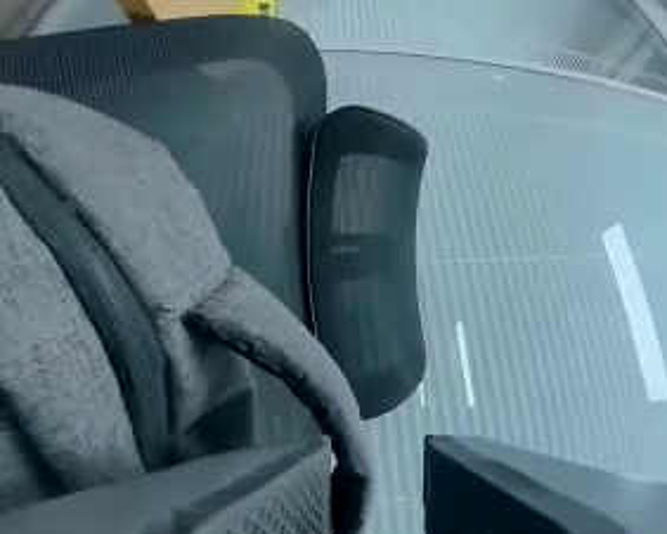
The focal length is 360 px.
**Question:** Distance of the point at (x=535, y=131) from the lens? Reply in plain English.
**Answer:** The scene depth at the point at (x=535, y=131) is 76.0cm.

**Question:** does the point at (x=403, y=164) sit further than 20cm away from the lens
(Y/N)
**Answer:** Y

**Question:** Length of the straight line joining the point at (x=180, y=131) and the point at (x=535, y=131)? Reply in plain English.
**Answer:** A straight line from the point at (x=180, y=131) to the point at (x=535, y=131) would be 81.8cm long.

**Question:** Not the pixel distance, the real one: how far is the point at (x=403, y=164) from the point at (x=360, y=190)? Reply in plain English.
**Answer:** The Euclidean distance from the point at (x=403, y=164) to the point at (x=360, y=190) measures 6.2cm.

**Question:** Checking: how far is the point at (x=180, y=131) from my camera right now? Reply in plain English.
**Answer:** The camera's distance to the point at (x=180, y=131) comes out to 28.0cm.

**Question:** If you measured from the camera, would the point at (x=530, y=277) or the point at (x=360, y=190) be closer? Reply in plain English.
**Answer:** Comparing how far the point at (x=530, y=277) and the point at (x=360, y=190) are from the camera, the nearer is the point at (x=360, y=190).

